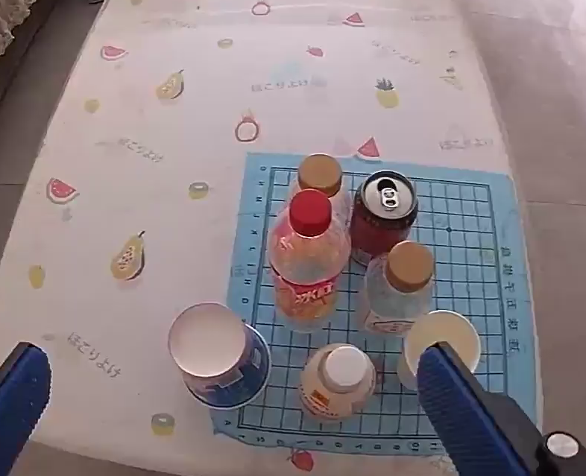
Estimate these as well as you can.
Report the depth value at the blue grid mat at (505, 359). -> 47.0 centimeters.
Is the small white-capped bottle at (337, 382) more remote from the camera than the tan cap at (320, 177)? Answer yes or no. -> No.
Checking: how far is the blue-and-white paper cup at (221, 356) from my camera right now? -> 36.8 centimeters.
